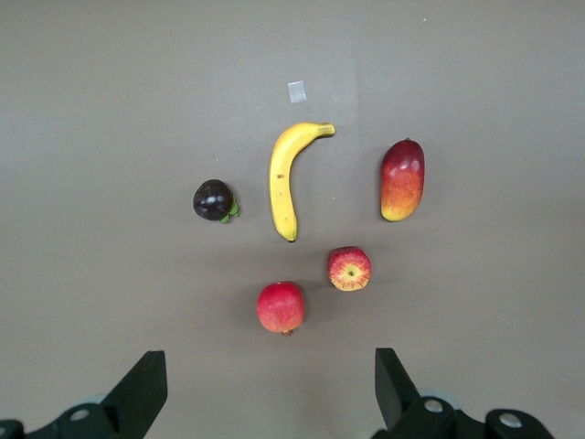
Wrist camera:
Question: With 0.8 m more along my pointing direction, would I still be short of the apple at (349, 268)? Write 1 for yes and 0 for no.
Answer: 0

Question: How far apart sideways are the gripper tips and the apple at (349, 268), and in what direction?
Answer: From here, 0.089 m to the right.

